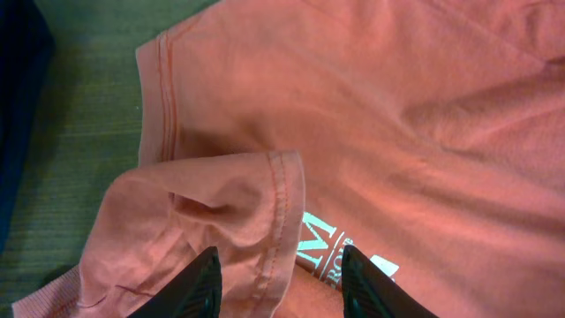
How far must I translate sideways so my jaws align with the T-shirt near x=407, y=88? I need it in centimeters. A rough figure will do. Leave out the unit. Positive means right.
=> 7
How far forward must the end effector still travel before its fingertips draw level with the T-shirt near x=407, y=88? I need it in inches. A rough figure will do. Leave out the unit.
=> 4
